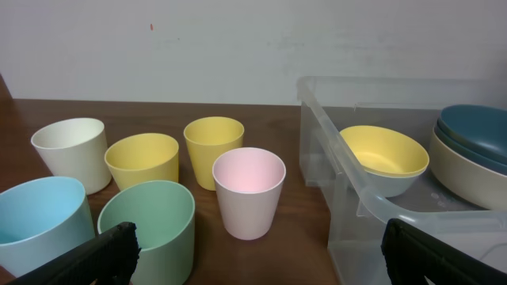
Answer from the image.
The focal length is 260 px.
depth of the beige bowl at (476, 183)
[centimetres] 30.5 cm from the camera.
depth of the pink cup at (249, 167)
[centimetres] 30.4 cm from the camera.
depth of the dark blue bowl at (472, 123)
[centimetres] 33.2 cm from the camera.
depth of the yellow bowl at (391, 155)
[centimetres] 37.7 cm from the camera.
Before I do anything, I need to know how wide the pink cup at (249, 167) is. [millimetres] I'd say 66 mm.
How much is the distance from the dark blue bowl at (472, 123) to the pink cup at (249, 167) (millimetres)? It's about 297 mm.
